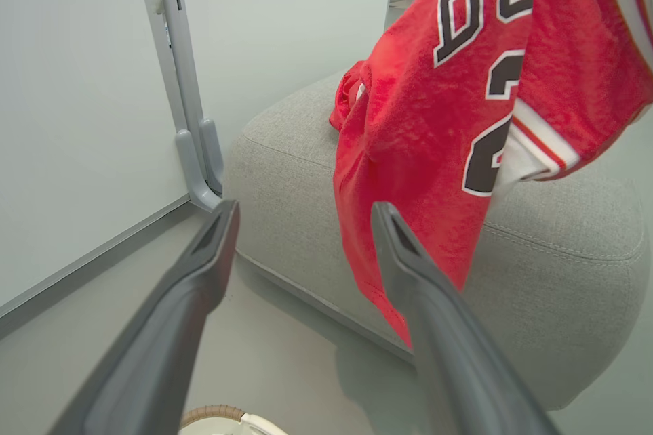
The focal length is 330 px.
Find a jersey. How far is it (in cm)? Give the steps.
Location: (425, 130)
Edge pixels: (397, 20), (553, 180)
Size in pixels = sqrt((553 - 397)**2 + (180 - 20)**2) = 223 px
Physical size ~ 14.3 cm
Depth = focal length * physical size / size in pixels = 330 * 14.3 / 223 = 21.2 cm
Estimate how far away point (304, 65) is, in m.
0.994
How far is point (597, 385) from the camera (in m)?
0.499
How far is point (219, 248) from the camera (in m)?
0.083
